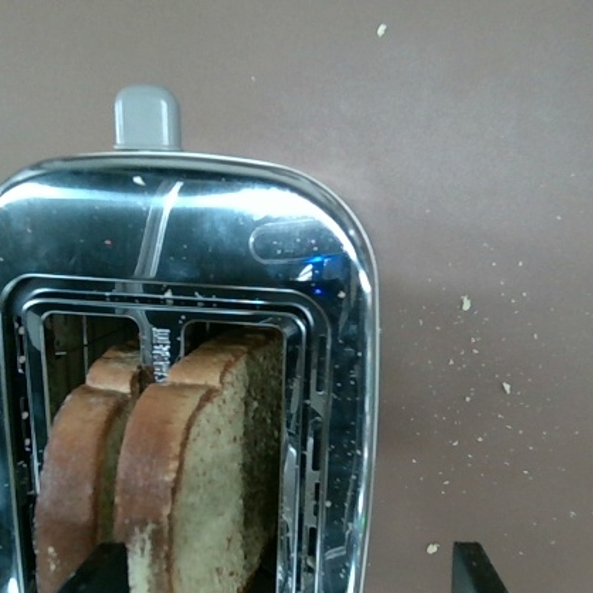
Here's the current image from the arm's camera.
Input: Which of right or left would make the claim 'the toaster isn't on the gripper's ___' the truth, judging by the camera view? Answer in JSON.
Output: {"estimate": "right"}
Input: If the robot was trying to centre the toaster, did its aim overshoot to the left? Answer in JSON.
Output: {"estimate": "no"}
